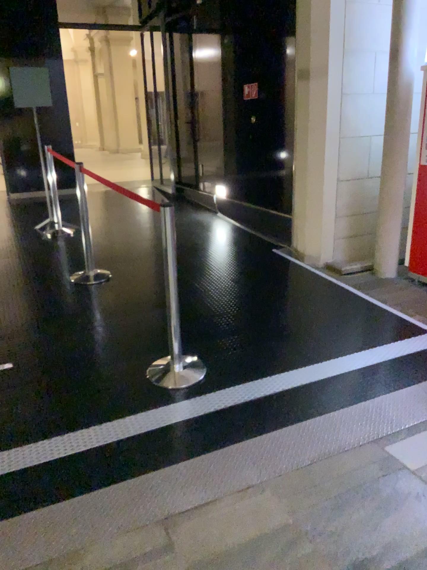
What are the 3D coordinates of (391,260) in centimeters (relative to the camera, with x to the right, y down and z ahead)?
(165, -17, 439)

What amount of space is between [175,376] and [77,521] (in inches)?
41.3

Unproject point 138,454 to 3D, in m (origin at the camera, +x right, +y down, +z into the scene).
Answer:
(-0.34, 0.80, 2.17)

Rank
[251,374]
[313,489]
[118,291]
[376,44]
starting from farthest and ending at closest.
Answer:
[376,44] → [118,291] → [251,374] → [313,489]

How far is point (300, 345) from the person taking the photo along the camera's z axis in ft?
10.3

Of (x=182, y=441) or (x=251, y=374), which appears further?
(x=251, y=374)

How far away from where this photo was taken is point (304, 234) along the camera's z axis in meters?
4.80

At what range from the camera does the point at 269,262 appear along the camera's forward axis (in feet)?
15.1

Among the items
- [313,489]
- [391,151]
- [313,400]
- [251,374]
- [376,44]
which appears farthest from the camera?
[376,44]

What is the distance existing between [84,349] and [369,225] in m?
3.23

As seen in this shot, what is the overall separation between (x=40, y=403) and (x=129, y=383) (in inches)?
19.0

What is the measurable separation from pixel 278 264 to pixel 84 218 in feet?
5.99

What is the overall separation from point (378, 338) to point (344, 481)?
4.53 feet

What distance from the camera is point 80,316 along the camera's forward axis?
351 centimetres

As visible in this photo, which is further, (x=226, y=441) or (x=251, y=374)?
(x=251, y=374)

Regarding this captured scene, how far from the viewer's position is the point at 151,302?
3688 mm

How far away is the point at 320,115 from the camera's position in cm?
439

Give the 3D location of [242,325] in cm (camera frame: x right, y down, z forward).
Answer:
(21, 33, 341)

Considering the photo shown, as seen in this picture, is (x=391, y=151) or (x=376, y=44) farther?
(x=376, y=44)

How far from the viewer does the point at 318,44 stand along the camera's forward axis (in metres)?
4.24

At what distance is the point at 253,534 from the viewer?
5.80ft

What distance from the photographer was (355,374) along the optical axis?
2.80 meters

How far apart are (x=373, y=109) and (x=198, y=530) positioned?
4157 millimetres
